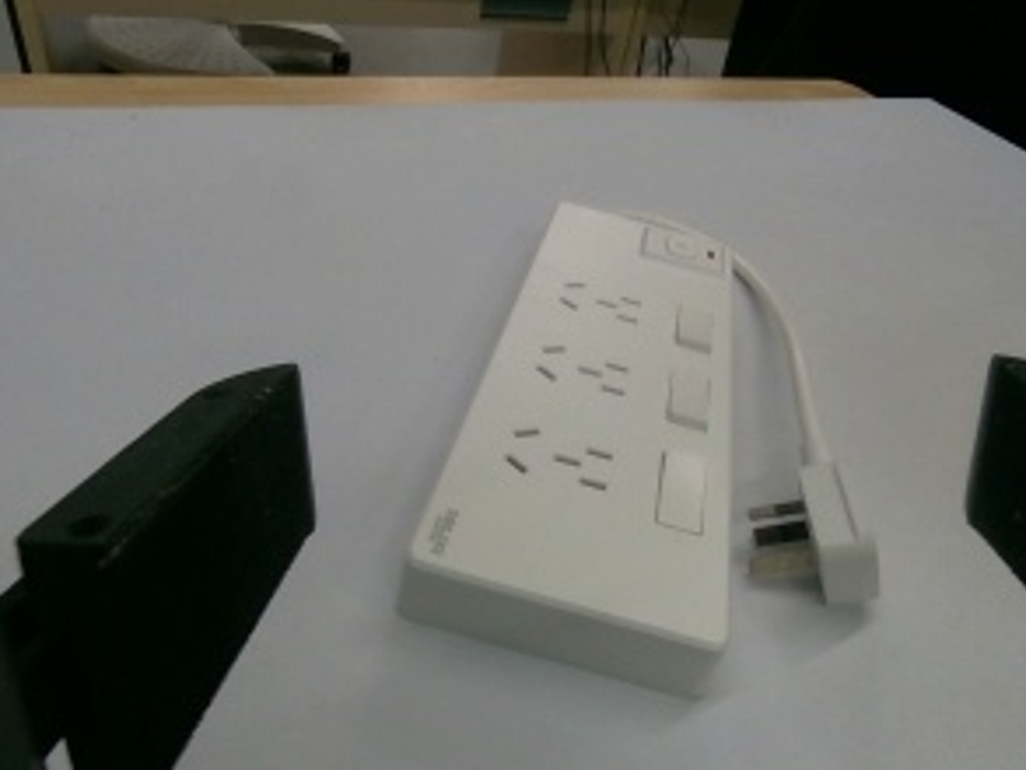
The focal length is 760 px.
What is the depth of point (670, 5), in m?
1.766
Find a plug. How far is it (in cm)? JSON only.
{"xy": [814, 540], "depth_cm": 22.0}
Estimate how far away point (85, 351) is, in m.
0.254
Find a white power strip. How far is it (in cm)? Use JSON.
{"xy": [569, 561], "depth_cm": 19.9}
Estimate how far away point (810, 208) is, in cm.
46.6
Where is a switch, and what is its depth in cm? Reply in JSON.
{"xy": [681, 470], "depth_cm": 23.1}
